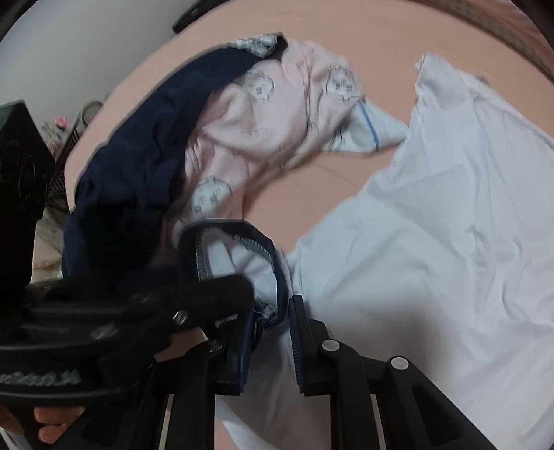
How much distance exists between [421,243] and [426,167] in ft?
0.23

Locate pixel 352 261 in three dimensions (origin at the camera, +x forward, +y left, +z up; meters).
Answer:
(0.129, -0.045, -0.021)

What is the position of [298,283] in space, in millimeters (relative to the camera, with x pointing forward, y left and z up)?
(136, -13, -36)

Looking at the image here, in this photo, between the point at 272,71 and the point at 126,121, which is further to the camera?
the point at 272,71

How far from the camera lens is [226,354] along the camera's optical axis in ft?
0.24

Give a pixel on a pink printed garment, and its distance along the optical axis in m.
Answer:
(275, 112), 0.179 m

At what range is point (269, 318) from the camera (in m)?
0.12

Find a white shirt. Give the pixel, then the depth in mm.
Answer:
[441, 245], 121 mm

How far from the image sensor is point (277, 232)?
0.17 metres

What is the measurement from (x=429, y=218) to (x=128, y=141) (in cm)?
24.1

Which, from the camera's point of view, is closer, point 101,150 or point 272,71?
point 101,150

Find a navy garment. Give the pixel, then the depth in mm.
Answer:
(135, 164), 152 mm

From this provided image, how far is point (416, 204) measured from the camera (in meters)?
0.13

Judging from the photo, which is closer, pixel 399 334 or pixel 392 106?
pixel 399 334

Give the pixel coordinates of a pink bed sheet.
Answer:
(348,24)

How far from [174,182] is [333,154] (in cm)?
13.3

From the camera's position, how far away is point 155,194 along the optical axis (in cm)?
15.7

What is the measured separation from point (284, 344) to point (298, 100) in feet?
0.64

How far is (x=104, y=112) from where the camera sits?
0.47 meters

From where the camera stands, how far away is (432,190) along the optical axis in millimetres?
138

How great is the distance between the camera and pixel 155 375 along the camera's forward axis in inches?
2.34
